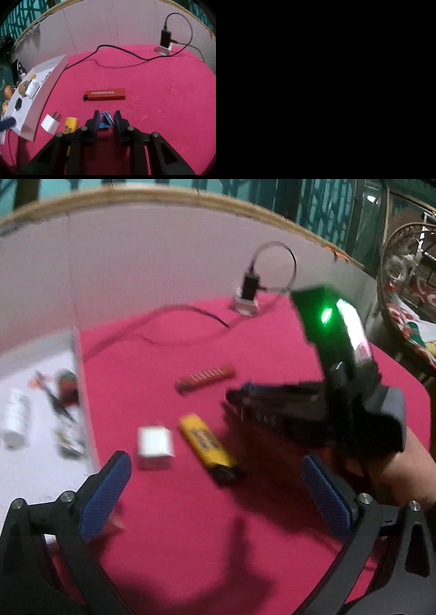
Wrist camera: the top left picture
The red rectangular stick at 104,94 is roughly 2.0cm across.
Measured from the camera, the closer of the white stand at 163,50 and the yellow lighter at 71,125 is the yellow lighter.
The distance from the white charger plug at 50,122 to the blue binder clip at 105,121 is 9.4cm.
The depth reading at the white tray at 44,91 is 16.7cm.
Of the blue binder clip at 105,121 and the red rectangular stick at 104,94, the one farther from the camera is the red rectangular stick.
